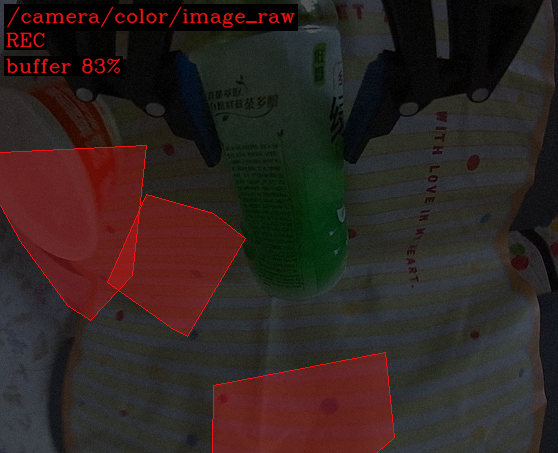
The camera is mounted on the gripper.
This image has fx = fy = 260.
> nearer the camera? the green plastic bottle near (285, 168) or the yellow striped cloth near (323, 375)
the green plastic bottle
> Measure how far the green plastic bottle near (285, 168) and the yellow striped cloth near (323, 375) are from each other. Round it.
roughly 18 cm
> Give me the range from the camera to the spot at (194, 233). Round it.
roughly 23 cm
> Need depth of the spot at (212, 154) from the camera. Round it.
roughly 10 cm
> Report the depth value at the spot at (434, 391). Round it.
roughly 15 cm
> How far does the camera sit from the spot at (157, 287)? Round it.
roughly 30 cm
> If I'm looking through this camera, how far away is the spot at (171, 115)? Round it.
roughly 8 cm
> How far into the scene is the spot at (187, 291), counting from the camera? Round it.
roughly 29 cm
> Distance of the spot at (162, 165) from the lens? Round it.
roughly 18 cm
